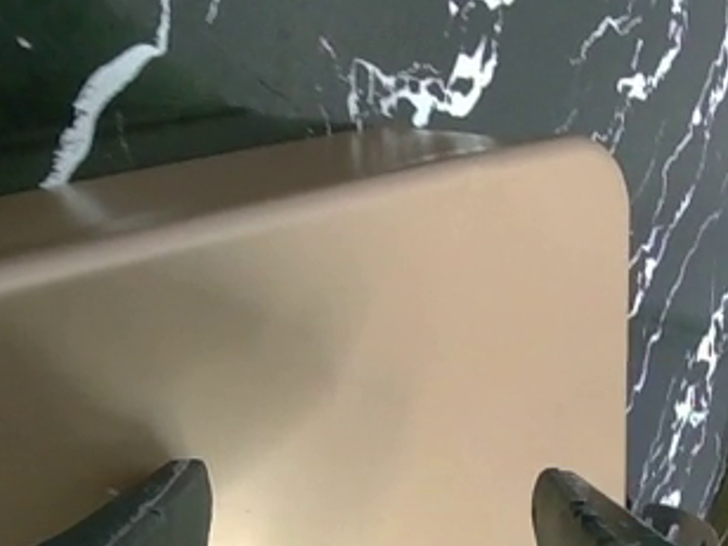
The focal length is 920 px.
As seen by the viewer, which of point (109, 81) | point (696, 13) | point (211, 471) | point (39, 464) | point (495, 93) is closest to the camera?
point (39, 464)

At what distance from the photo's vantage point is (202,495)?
146 millimetres

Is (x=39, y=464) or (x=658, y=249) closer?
(x=39, y=464)

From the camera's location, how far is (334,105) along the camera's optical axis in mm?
252

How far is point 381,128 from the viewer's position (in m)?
0.266

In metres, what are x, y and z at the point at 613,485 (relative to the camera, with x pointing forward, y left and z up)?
(0.248, -0.069, -0.059)

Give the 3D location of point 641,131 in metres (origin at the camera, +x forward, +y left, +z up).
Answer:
(0.376, -0.112, 0.056)

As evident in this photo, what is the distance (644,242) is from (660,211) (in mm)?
17

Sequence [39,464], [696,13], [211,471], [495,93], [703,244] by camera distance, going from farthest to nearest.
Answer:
[703,244] > [696,13] > [495,93] > [211,471] > [39,464]

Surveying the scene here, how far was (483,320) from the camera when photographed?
197 millimetres

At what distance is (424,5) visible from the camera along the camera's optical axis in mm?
271

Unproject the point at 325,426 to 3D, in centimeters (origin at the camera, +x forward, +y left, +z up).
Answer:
(17.1, 0.7, -2.9)

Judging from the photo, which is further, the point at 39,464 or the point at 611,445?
the point at 611,445

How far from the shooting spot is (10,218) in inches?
6.38

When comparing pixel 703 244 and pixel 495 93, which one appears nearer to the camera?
pixel 495 93

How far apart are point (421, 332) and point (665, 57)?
24.2 centimetres

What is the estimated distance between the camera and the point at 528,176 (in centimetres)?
20.1

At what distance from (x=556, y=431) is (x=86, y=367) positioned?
12.5 centimetres

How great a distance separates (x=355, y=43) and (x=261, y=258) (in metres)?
0.115

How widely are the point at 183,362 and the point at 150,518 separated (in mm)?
38

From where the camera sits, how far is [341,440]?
17.4cm

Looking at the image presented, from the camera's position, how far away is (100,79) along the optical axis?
20.3 centimetres

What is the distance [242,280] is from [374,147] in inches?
3.08
